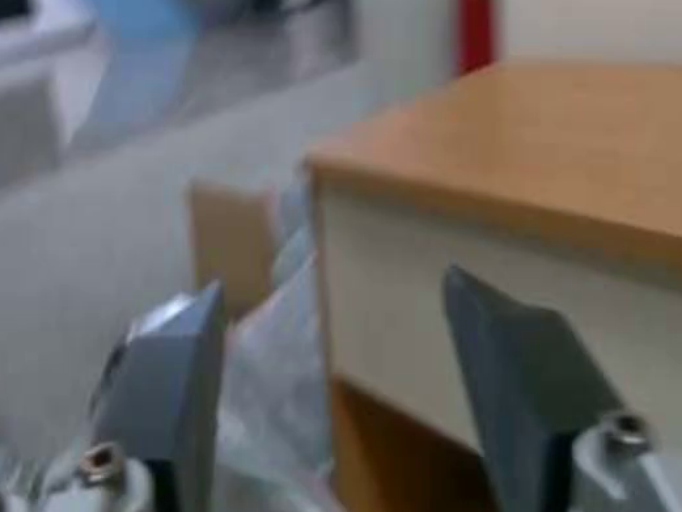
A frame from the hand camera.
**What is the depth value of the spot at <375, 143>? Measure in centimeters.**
54.3

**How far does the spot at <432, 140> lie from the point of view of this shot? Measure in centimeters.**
52.0

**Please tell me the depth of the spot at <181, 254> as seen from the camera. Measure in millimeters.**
1620

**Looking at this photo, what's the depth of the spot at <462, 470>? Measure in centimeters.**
78.2

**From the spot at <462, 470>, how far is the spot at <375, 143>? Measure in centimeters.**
37.7

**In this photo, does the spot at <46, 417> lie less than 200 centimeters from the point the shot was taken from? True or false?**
true

